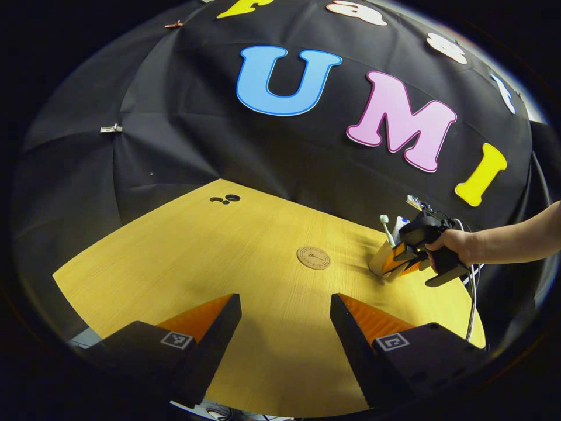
I'd like to know the distance between the cup at (382, 263) and the surface at (317, 352). Give it in cm. Tell me briefly.
About 31.0 cm, straight-line.

From this vantage point, how far off is the cup at (382, 263) in cm? Tell me briefly.
41.7 cm from the camera.

Compute the depth difference, the coaster at (314, 257) minus the surface at (243, 304). Give it in cm. Tell me briefly.
17.1 cm more distance.

